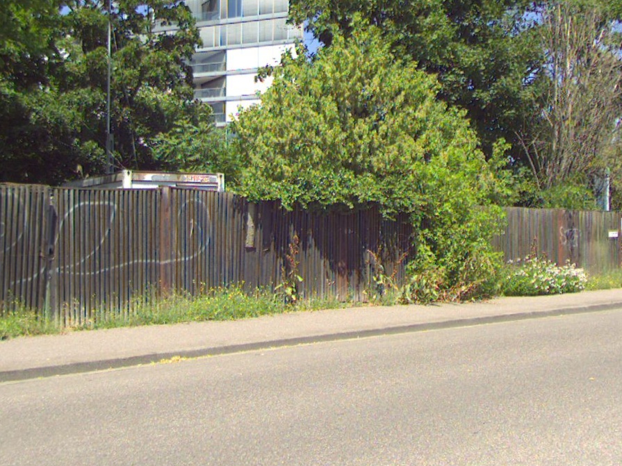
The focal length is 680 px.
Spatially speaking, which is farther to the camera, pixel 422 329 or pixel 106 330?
pixel 422 329

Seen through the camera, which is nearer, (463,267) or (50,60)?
(463,267)

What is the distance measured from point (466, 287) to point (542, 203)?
14.4 ft

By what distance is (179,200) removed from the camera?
36.5ft

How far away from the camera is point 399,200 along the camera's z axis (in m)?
14.4

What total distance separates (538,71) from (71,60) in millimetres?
20423

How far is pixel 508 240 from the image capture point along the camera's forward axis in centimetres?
1754

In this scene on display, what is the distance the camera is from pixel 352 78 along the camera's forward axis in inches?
680

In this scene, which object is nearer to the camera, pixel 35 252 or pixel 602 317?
pixel 35 252

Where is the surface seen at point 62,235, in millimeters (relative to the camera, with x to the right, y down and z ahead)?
(-3630, 31, 9725)

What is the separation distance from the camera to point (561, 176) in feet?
68.2

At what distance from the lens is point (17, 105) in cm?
2499

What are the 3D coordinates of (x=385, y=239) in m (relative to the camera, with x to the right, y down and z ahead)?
(1.53, 0.13, 14.57)

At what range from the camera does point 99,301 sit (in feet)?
33.2

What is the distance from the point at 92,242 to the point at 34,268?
0.96 meters

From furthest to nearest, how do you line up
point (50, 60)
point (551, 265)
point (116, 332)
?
1. point (50, 60)
2. point (551, 265)
3. point (116, 332)

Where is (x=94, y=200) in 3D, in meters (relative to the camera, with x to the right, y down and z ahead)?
(-3.26, -0.47, 10.06)

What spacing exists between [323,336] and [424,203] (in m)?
6.27

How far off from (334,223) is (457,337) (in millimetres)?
4415

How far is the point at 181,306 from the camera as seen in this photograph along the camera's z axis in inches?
425

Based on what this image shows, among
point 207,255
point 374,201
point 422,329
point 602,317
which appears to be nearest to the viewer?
point 422,329

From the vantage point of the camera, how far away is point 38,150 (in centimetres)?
2775

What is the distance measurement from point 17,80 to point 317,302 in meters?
23.0
